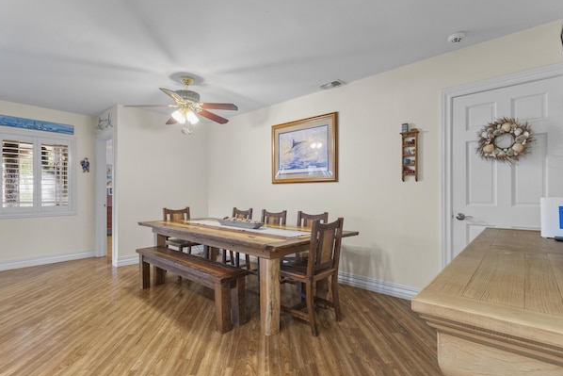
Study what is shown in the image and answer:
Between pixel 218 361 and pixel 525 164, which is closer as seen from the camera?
pixel 218 361

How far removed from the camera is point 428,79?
9.61 ft

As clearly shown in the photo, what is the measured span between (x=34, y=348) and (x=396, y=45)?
3891 mm

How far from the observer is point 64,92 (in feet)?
12.5

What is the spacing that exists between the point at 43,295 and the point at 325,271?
314 cm

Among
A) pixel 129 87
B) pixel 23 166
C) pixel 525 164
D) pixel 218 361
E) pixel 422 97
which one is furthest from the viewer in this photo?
pixel 23 166

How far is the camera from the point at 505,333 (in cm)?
52

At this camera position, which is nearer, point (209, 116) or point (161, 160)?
point (209, 116)

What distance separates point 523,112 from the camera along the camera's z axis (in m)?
2.44

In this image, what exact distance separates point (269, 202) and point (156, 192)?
1.98m

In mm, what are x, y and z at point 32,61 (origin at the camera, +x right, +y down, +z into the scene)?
(-2561, -1296, 2899)

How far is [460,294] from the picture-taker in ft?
2.16

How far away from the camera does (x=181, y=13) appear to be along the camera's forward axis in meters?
2.16

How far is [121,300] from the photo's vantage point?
3.01 m

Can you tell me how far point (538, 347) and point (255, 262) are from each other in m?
4.38

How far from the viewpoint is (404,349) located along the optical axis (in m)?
2.08

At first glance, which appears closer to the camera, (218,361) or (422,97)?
(218,361)

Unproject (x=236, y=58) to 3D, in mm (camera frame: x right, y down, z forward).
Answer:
(-455, -1308, 2884)

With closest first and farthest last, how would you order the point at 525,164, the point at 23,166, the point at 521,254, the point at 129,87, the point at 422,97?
the point at 521,254
the point at 525,164
the point at 422,97
the point at 129,87
the point at 23,166

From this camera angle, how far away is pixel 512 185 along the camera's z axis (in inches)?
97.2

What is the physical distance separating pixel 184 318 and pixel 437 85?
3325 millimetres

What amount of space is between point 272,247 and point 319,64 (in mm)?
2031

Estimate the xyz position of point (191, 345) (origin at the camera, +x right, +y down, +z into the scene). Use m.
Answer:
(-0.68, 1.19, 2.13)
